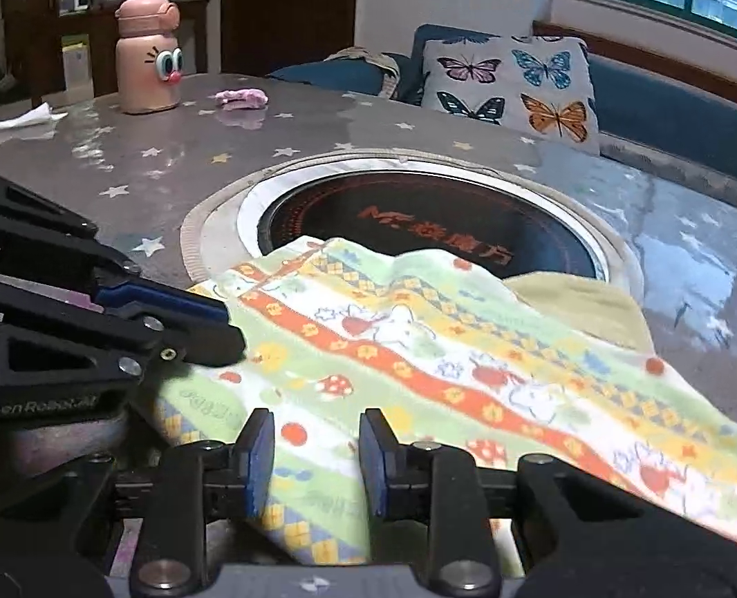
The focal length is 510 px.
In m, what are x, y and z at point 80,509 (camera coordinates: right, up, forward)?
(-0.043, -0.032, 0.063)

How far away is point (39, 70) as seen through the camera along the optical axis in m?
3.689

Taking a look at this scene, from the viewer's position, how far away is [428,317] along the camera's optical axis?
8.59 inches

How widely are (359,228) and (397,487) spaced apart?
0.264 meters

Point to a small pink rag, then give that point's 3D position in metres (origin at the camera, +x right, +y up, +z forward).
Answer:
(240, 99), at (-0.154, 0.249, 0.585)

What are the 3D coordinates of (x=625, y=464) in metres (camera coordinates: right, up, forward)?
(0.094, -0.059, 0.162)

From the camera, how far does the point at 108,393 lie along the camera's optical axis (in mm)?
128

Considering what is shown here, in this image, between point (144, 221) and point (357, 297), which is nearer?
point (357, 297)

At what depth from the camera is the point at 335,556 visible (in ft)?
0.418

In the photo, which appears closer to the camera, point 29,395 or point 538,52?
point 29,395

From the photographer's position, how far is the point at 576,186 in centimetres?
45.7

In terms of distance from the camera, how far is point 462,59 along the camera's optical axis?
1635mm

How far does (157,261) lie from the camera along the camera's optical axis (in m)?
0.279

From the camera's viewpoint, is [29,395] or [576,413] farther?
[576,413]

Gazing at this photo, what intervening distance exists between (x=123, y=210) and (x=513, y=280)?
10.55 inches

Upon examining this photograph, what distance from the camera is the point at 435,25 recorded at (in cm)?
189.0

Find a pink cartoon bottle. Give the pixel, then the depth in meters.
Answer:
[147, 57], 0.527 meters

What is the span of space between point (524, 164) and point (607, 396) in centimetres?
35.9

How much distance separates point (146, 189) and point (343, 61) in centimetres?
155.6
